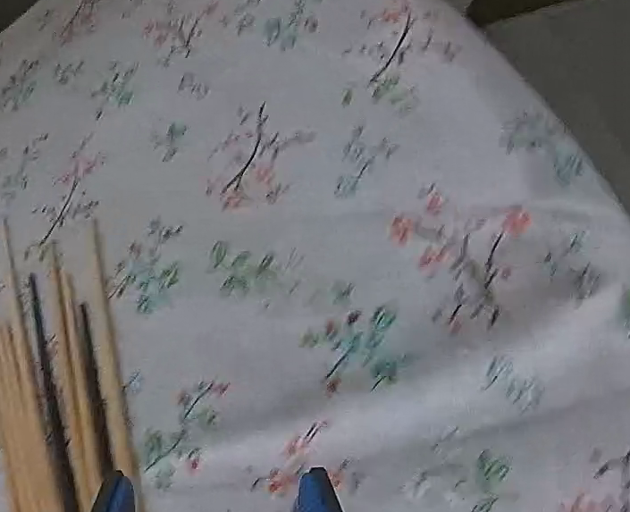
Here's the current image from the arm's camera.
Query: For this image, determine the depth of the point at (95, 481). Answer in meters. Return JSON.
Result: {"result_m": 0.220}
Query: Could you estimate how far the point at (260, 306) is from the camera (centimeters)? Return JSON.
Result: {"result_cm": 22.5}
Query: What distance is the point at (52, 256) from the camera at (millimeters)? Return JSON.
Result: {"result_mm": 284}
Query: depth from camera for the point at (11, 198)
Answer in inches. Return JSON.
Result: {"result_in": 12.5}
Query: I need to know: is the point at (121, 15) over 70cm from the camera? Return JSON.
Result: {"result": false}
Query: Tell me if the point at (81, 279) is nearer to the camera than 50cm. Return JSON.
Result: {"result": true}
